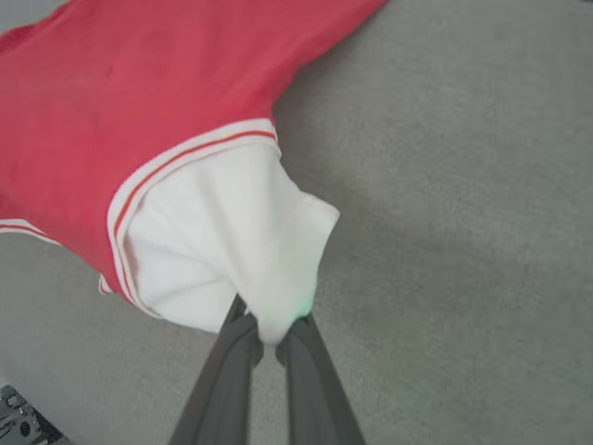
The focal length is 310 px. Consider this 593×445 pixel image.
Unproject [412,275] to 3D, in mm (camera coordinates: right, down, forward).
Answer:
(72, 33, 200)

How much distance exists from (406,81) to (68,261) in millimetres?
306

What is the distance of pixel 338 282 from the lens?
20.4cm

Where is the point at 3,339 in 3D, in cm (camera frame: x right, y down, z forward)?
(-26.6, 10.7, 24.6)

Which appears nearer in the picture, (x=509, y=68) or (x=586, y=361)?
(x=586, y=361)

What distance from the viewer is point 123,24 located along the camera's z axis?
24.9 centimetres

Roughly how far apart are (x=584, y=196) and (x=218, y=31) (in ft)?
0.881

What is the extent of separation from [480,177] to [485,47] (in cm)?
10.7

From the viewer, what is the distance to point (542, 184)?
0.205 meters

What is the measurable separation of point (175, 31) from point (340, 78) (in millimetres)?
134

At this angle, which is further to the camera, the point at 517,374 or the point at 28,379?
the point at 28,379

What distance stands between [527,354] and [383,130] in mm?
162

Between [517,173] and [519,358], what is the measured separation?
113 mm

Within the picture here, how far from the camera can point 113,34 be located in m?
0.246

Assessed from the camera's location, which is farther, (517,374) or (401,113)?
(401,113)

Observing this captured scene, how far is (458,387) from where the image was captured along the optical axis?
0.609 ft

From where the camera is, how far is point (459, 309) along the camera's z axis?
7.62 inches

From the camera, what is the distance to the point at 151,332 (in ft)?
0.717

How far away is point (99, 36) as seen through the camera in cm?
24.9

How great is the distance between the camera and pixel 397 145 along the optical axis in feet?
0.720

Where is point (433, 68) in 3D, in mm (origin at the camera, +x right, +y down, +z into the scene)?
(101, -113, 234)
